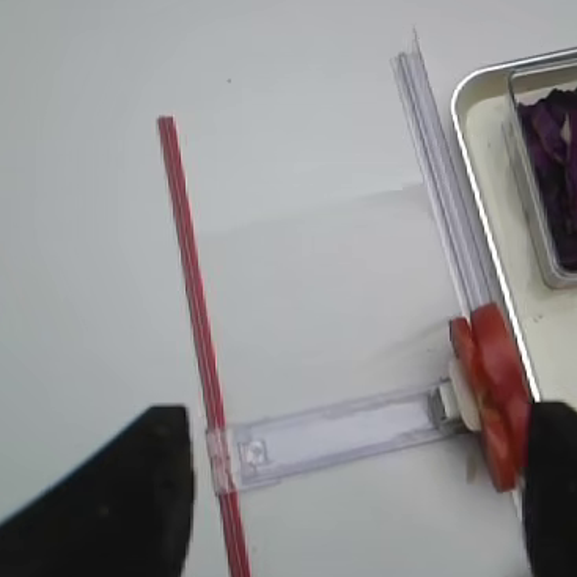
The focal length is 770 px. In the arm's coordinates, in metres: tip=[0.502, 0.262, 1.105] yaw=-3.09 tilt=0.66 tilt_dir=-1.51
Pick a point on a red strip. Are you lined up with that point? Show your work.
Red strip: pixel (238, 560)
Where the gripper would land, going straight down: (357, 495)
Gap right in the picture ≈ -0.068 m
Gap up in the picture ≈ -0.034 m
Picture right, in the arm's axes = (cos(yaw), sin(yaw)) = (cos(-3.09), sin(-3.09)) = (-0.999, -0.052)
Picture up, in the arm's axes = (-sin(yaw), cos(yaw)) = (0.052, -0.999)
Move = gap right × picture right + gap up × picture up = -0.068 × (-0.999, -0.052) + (-0.034) × (0.052, -0.999) = (0.066, 0.038) m
New position = tip + move = (0.502, 0.262) + (0.066, 0.038) = (0.568, 0.300) m
Distance to move = √(0.066² + 0.038²) = 0.076 m
Lined up (within 0.02 m)? 0.076 ≥ 0.02, so no
